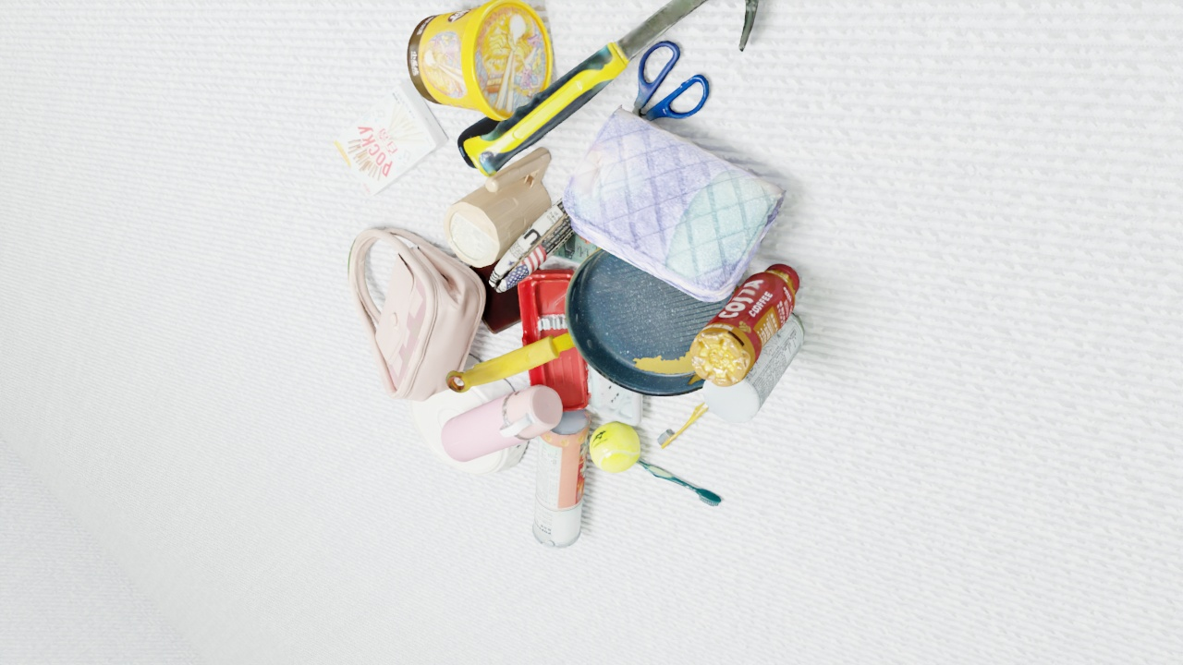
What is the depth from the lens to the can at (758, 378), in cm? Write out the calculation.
Edge pixels: (706, 406), (804, 330)
Real size parallel to the image plane ≈ 12.5 cm
Size in pixels = √((804 − 706)² + (406 − 330)²) = 124 px
Focal length ≈ 850 px
Distance = focal length × real size / size in pixels = 850 × 12.5 / 124 = 85.7 cm
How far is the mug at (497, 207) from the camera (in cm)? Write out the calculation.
Edge pixels: (445, 236), (550, 157)
Real size parallel to the image plane ≈ 14.9 cm
Size in pixels = √((550 − 445)² + (236 − 157)²) = 131 px
Distance = focal length × real size / size in pixels = 850 × 14.9 / 131 = 96.7 cm
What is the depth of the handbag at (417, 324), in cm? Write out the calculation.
Edge pixels: (409, 231), (409, 400)
Real size parallel to the image plane ≈ 22.7 cm
Size in pixels = 400 − 231 = 169 px
Distance = focal length × real size / size in pixels = 850 × 22.7 / 169 = 114.2 cm
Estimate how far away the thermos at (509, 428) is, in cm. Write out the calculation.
Edge pixels: (442, 444), (561, 401)
Real size parallel to the image plane ≈ 16.4 cm
Size in pixels = √((561 − 442)² + (444 − 401)²) = 127 px
Distance = focal length × real size / size in pixels = 850 × 16.4 / 127 = 109.8 cm
